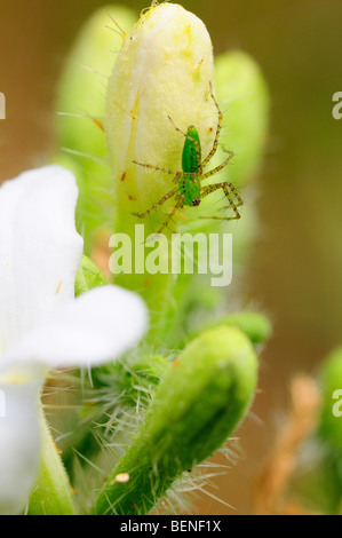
Looking through the camera, the green plant bud at pixel (89,111) is about 99 mm away.
From the lens, the green lynx spider at pixel (195,175) is about 86 mm away.
The point at (62,277) lies at roughly 78 mm from the camera.
The distance from the camera to the point at (143,263) is 88 mm.
The distance from the camera to the point at (127,121) is 82 mm.
Measured from the camera, the point at (201,421) is 74 mm away.
Measured point to point, the green lynx spider at pixel (195,175) and the point at (143,263) are 8 mm apart.
